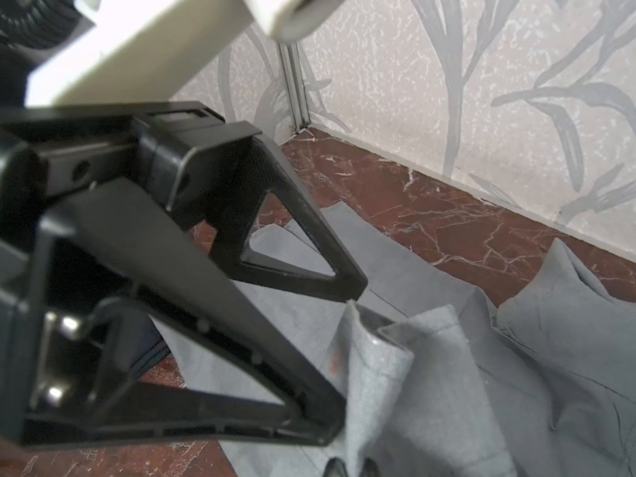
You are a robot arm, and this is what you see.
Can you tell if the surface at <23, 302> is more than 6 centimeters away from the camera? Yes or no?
Yes.

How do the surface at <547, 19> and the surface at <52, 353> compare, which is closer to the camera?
The surface at <52, 353>.

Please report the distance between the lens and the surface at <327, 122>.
About 84.6 centimeters.

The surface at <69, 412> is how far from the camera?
About 8.8 centimeters.

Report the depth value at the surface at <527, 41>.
About 45.7 centimeters.

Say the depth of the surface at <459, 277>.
About 47.3 centimeters.

